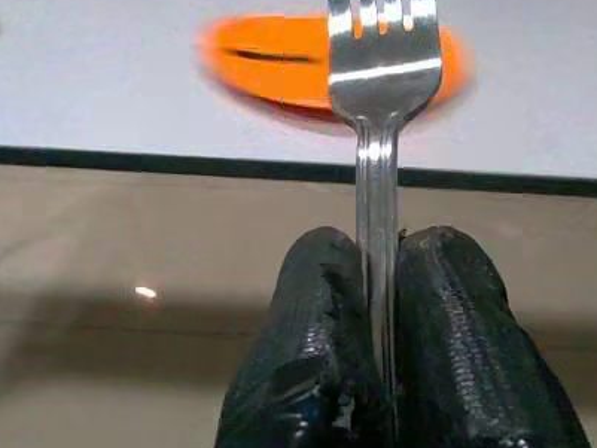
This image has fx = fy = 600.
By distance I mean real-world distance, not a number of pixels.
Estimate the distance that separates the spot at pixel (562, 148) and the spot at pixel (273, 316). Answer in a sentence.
The distance of the spot at pixel (562, 148) from the spot at pixel (273, 316) is about 35.4 cm.

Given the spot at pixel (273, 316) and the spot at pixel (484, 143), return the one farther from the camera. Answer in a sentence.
Comparing the spot at pixel (273, 316) with the spot at pixel (484, 143), the object at greater depth is the spot at pixel (484, 143).

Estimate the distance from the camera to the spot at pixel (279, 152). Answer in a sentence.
From where the picture was taken, the spot at pixel (279, 152) is about 36.4 cm away.

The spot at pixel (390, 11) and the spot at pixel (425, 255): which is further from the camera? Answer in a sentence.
Between the spot at pixel (390, 11) and the spot at pixel (425, 255), the object deeper in the scene is the spot at pixel (390, 11).

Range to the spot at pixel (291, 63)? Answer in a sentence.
The spot at pixel (291, 63) sits 47.6 cm from the camera.

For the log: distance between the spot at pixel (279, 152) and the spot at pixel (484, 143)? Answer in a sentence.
Measured point to point, the spot at pixel (279, 152) and the spot at pixel (484, 143) are 13.1 cm apart.

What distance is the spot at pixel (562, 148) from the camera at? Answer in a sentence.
Seen from the camera, the spot at pixel (562, 148) lies at a depth of 37.8 cm.

